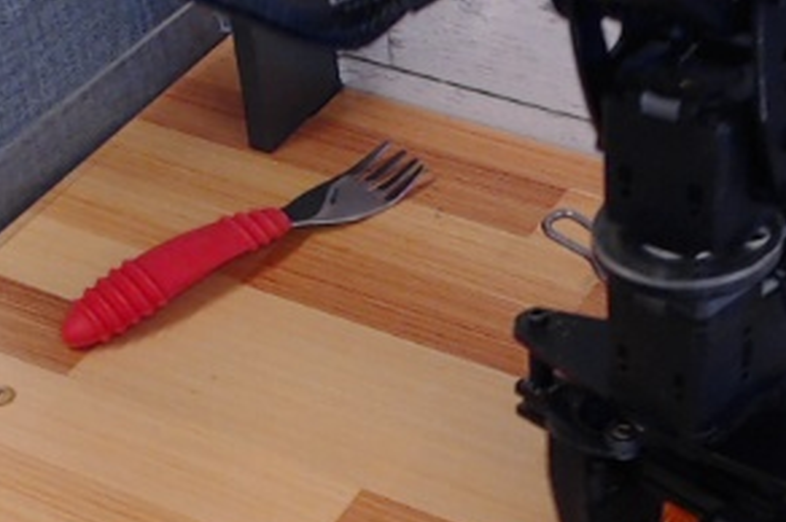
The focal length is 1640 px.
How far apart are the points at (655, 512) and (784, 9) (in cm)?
15.6
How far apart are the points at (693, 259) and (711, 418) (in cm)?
4.0
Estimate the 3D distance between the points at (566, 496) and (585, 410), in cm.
2.2
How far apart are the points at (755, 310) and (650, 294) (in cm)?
2.4
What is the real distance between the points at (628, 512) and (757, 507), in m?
0.056
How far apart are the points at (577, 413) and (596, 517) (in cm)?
2.7
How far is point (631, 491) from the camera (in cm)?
40.3
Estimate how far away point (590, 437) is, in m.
0.386
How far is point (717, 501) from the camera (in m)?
0.368
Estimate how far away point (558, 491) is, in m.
0.396
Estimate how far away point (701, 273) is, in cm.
32.6
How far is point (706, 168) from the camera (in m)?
0.315
